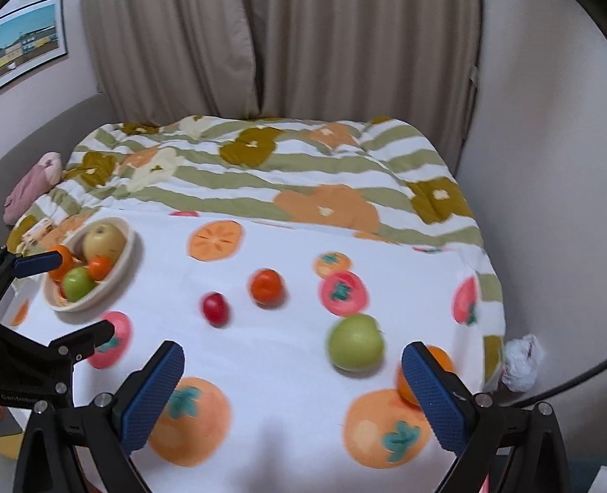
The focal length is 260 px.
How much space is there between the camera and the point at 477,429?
47 millimetres

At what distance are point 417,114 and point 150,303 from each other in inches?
53.41

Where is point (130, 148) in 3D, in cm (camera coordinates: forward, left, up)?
(104.2, 86.9, 52.8)

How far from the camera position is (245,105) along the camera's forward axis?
1093 mm

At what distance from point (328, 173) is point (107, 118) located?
1.522 meters

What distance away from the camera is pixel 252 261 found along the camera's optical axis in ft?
1.087

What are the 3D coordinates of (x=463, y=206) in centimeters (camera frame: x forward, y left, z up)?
(65.0, -46.6, 12.5)

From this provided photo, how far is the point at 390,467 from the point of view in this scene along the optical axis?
159mm

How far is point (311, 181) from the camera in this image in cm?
76.5

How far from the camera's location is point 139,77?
1.073m

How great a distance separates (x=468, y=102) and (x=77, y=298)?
148.5 centimetres

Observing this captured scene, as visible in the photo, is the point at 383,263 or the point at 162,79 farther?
the point at 162,79

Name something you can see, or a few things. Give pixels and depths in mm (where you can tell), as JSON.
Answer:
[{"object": "striped floral quilt", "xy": [290, 176], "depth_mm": 791}, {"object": "small red fruit", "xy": [215, 308], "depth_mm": 259}, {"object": "cream bowl", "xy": [121, 269], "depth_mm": 289}, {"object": "green apple", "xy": [356, 342], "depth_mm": 209}, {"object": "orange", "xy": [442, 360]}, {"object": "red-orange fruit", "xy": [267, 287], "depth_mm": 269}]

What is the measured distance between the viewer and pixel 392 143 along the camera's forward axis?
2.991 feet

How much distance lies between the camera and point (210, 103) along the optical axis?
119.8 centimetres

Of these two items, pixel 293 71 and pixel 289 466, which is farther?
pixel 293 71

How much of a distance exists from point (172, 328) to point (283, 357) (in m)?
0.133

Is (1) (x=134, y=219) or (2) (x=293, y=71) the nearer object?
(1) (x=134, y=219)
